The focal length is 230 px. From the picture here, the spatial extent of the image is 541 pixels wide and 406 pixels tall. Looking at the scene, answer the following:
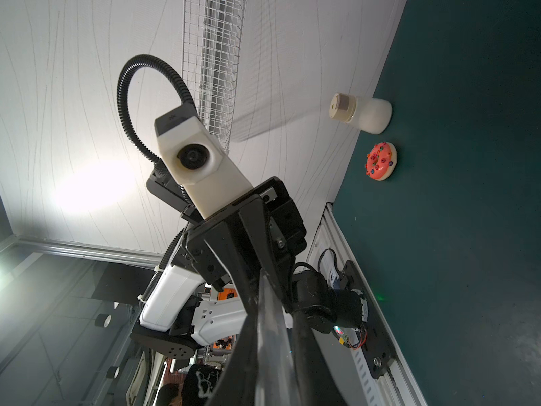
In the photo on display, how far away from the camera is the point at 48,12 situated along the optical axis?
0.464m

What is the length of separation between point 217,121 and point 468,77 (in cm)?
46.5

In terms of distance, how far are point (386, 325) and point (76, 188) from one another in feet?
2.688

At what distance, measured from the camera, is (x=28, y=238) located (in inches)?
28.65

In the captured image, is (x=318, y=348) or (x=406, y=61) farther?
(x=406, y=61)

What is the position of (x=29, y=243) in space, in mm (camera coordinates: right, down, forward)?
(-752, 116, 724)

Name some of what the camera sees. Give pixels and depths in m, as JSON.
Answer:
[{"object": "pink donut", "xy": [380, 160], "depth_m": 0.412}]

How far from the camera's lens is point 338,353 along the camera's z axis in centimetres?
49.9

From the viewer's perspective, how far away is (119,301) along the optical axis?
2.508 ft

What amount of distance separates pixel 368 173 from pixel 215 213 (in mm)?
357

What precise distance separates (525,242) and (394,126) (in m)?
0.279

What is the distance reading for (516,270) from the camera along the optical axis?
215mm

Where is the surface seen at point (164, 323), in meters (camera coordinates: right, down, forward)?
(-0.181, 0.190, 0.394)

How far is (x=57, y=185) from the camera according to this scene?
2.121ft

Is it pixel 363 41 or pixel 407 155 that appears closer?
pixel 407 155

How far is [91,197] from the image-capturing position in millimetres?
663

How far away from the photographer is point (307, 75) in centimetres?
51.7
